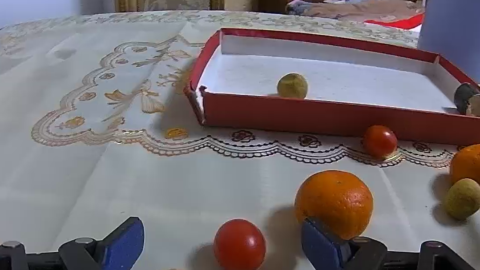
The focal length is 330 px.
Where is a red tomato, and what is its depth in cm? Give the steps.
Location: (239, 246)
Edges: (217, 262), (261, 232)
Size in pixels = sqrt((261 - 217)^2 + (262 - 232)^2) = 53 px
Real size: about 2.5 cm
Depth = focal length * real size / size in pixels = 330 * 2.5 / 53 = 15.6 cm
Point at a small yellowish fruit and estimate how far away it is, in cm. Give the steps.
Location: (292, 85)
Edges: (276, 85), (308, 85)
Size in pixels = 308 - 276 = 32 px
Real size: about 2.9 cm
Depth = focal length * real size / size in pixels = 330 * 2.9 / 32 = 29.9 cm
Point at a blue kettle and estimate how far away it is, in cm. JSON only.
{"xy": [467, 7], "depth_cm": 38.6}
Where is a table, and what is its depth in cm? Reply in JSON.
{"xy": [4, 123], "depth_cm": 27.5}
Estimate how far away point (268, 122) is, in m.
0.262
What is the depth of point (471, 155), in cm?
19.7
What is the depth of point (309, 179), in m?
0.179
